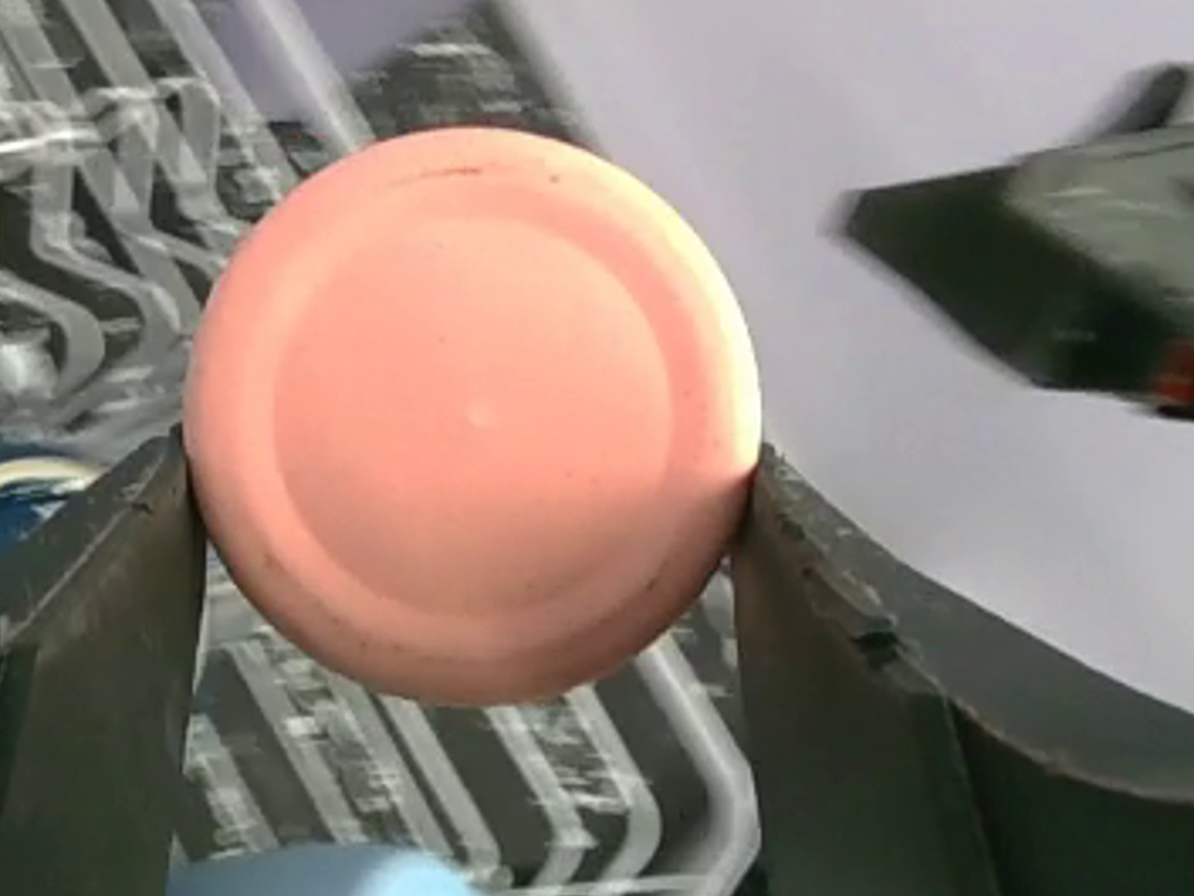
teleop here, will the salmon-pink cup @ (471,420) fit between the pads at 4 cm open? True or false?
false
